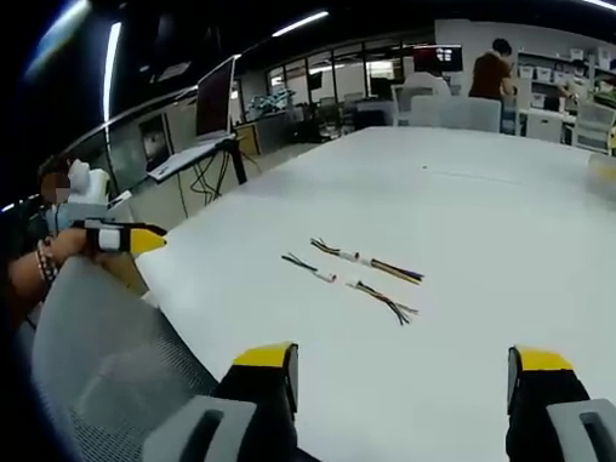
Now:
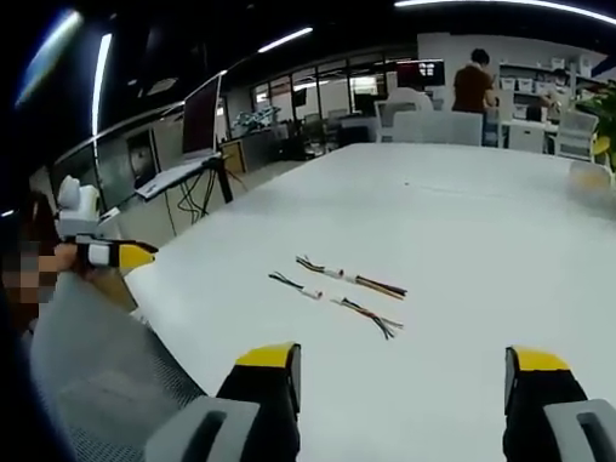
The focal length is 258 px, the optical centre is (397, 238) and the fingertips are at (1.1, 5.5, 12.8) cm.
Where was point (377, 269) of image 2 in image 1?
[393, 253]
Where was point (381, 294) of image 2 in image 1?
[396, 278]
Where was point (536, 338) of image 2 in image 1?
[548, 331]
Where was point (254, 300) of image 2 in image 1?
[266, 282]
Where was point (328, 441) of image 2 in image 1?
[337, 430]
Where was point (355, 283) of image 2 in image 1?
[371, 267]
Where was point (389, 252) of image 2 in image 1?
[406, 236]
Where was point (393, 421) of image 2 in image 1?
[404, 410]
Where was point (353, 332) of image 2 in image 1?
[367, 317]
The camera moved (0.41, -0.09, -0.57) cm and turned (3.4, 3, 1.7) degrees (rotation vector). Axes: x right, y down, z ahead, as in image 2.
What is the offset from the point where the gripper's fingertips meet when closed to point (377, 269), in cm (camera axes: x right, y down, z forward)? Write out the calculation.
Same point in image 1: (393, 253)
Lens distortion: small
With the camera's turn undone = (393, 253) rotated by (-3.4, -3, -1.7) degrees = (380, 269)
Disparity in x = 380 - 377 = 3 px, too small to triangulate
Depth ≈ 34.0 cm
Right of the camera = (x - centre x) · depth / focal length = (377 - 397) · 34.0 / 258 = -2.6 cm
Down from the camera = (y - centre y) · depth / focal length = (269 - 238) · 34.0 / 258 = 4.1 cm
Offset = (right, down, depth) - fingertips = (-2.6, 4.1, 34.0) - (1.1, 5.5, 12.8) = (-3.7, -1.4, 21.2) cm
Between the fingers? no
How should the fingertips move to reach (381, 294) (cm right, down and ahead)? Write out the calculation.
Same point in image 1: (396, 278)
Lens distortion: small
With the camera's turn undone = (396, 278) rotated by (-3.4, -3, -1.7) degrees = (384, 294)
Disparity in x = 384 - 381 = 3 px, too small to triangulate
Depth ≈ 30.0 cm
Right of the camera = (x - centre x) · depth / focal length = (381 - 397) · 30.0 / 258 = -1.9 cm
Down from the camera = (y - centre y) · depth / focal length = (294 - 238) · 30.0 / 258 = 6.5 cm
Offset = (right, down, depth) - fingertips = (-1.9, 6.5, 30.0) - (1.1, 5.5, 12.8) = (-3.0, 1.0, 17.2) cm
Between the fingers? no
